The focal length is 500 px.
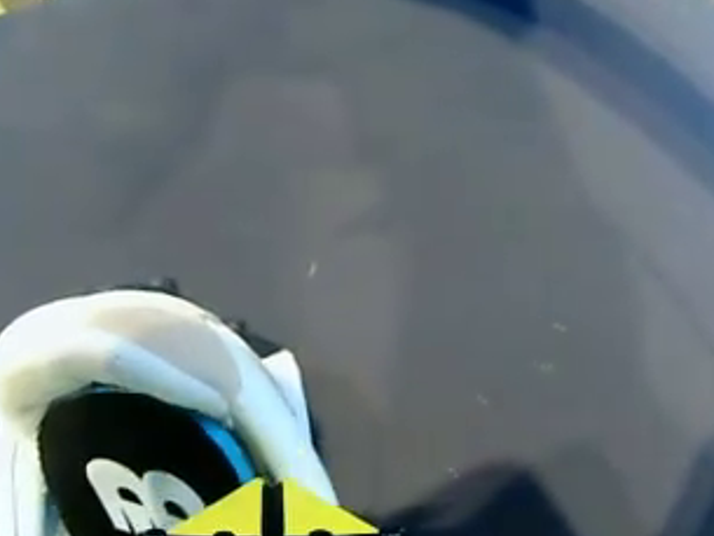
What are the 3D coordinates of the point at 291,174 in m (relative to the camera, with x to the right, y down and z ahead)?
(-0.030, -0.044, 0.228)

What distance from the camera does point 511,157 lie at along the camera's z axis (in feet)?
0.82

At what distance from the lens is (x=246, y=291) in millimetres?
205

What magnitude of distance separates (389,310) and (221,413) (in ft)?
0.41

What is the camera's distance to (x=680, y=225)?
0.828 feet

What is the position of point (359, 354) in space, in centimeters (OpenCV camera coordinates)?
(0.1, 3.5, 20.2)

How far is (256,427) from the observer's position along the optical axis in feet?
0.32

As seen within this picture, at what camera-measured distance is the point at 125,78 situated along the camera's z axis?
240 mm

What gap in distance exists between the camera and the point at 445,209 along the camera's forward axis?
0.760 ft

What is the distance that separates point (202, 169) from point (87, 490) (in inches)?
6.56

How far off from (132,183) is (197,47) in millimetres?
95

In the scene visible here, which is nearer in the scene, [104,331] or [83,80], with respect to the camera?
[104,331]

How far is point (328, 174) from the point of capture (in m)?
0.23

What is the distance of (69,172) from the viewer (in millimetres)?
215

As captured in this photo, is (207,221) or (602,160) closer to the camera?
(207,221)

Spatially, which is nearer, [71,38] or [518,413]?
[518,413]
